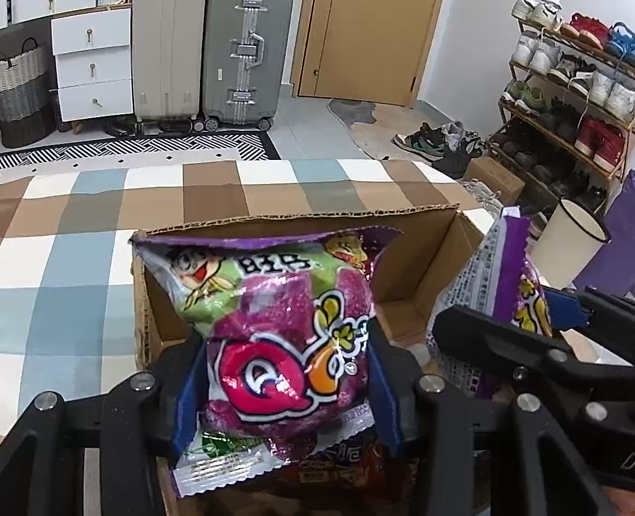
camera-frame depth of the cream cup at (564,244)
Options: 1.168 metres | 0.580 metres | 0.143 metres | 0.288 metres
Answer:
1.168 metres
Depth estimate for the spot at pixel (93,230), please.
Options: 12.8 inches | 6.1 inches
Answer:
12.8 inches
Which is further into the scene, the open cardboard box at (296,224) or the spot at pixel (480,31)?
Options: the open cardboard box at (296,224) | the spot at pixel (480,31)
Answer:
the spot at pixel (480,31)
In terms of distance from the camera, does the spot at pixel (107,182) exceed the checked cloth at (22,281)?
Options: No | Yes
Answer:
Yes
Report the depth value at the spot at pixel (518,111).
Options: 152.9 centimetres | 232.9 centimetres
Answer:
152.9 centimetres
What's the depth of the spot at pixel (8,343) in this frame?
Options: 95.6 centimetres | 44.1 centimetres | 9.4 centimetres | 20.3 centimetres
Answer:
20.3 centimetres
